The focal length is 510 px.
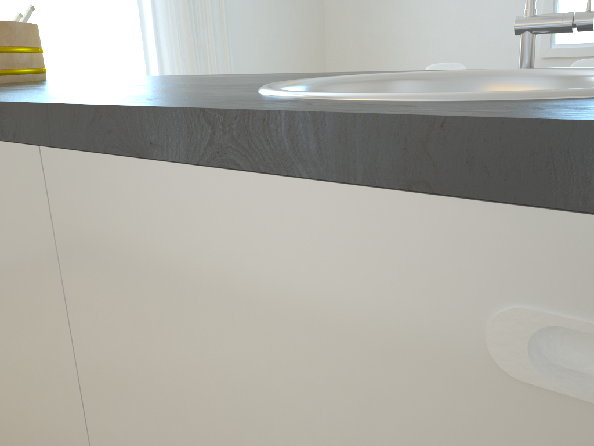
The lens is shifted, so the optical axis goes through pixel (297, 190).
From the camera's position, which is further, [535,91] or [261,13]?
[261,13]

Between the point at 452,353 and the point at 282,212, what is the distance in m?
0.13

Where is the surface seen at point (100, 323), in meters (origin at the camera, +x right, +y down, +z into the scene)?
(-0.19, 0.13, 0.50)

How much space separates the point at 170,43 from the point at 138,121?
304 cm

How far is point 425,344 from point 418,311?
0.06 ft

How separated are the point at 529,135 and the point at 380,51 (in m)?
4.50

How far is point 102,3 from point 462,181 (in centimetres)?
324

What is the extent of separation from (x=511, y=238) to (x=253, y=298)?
7.3 inches

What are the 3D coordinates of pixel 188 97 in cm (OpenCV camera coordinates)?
(-9, -8, 45)

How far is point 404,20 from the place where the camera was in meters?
4.34

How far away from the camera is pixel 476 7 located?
3.98 metres

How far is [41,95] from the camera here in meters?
0.59

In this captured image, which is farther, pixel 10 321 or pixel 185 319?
pixel 10 321

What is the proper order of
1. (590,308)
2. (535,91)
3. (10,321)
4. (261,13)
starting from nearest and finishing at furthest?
1. (590,308)
2. (535,91)
3. (10,321)
4. (261,13)

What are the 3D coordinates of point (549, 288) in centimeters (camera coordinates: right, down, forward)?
(12, 5, 24)

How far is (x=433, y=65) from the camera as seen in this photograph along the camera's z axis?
3427mm

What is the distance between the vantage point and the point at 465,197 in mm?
257

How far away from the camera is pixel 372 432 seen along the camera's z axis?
33cm

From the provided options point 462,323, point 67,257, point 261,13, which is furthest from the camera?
point 261,13

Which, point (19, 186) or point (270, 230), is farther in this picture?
point (19, 186)

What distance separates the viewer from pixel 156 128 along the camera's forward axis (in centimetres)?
38

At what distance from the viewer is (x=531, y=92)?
1.02 ft

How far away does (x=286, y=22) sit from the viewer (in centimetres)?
431
